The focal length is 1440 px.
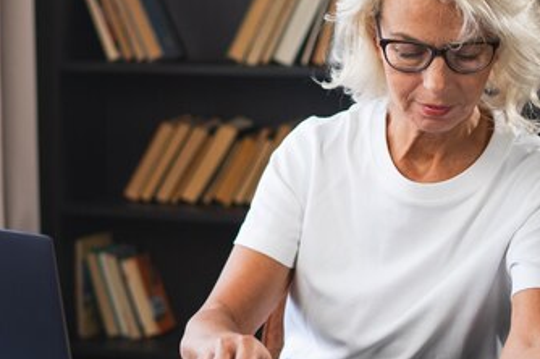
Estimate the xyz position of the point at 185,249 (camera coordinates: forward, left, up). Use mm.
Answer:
(4082, 241, -199)

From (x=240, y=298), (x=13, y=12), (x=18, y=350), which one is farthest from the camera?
(x=13, y=12)

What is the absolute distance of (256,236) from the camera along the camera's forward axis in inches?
82.8

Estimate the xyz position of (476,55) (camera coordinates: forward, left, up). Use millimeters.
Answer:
(1963, -282, 169)

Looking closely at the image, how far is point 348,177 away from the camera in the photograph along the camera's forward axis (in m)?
2.17

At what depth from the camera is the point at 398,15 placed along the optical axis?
6.52 feet

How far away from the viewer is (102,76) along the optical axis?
4076 millimetres

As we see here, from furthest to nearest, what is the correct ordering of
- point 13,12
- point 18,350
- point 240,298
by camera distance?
point 13,12
point 240,298
point 18,350

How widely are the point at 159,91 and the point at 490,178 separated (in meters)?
2.08

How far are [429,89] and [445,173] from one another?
20 centimetres

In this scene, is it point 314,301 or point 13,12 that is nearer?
point 314,301

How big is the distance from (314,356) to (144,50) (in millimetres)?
1837

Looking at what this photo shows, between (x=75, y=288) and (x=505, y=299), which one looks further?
(x=75, y=288)

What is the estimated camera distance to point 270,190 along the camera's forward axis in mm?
2160

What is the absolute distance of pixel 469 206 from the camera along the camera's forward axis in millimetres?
2072

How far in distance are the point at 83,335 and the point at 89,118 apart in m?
0.60

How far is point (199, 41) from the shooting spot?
157 inches

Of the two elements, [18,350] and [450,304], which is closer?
[18,350]

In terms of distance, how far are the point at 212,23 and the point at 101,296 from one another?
0.81 m

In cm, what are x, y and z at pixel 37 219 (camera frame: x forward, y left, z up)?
(377, 61, -10)

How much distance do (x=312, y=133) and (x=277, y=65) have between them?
1.51 meters

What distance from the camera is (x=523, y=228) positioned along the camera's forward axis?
2.02 metres

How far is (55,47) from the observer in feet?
12.5
